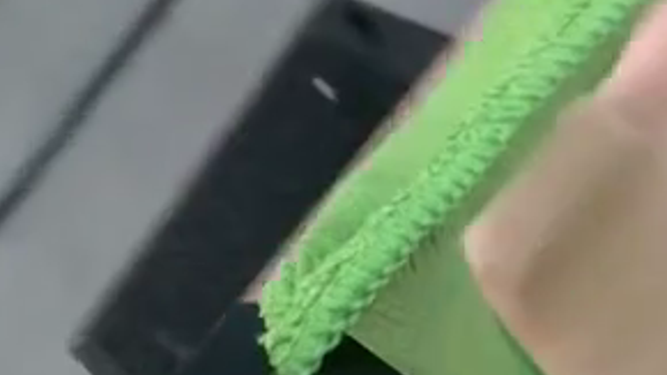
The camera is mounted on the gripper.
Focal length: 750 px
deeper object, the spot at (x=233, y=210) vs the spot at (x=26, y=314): The spot at (x=26, y=314)
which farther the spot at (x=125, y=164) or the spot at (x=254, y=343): The spot at (x=125, y=164)
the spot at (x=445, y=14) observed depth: 5.5 ft
